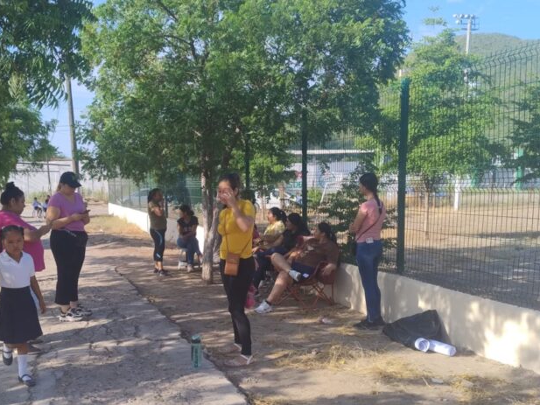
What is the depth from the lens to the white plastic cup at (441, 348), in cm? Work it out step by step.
Opposite edges: (430, 345), (456, 352)
Physical size across the view ≈ 25.3 cm
Size in pixels = √((456 − 430)² + (352 − 345)²) = 27 px
Focal length ≈ 600 px
Depth = focal length × physical size ÷ size in pixels = 600 × 25.3 ÷ 27 = 562.2 cm
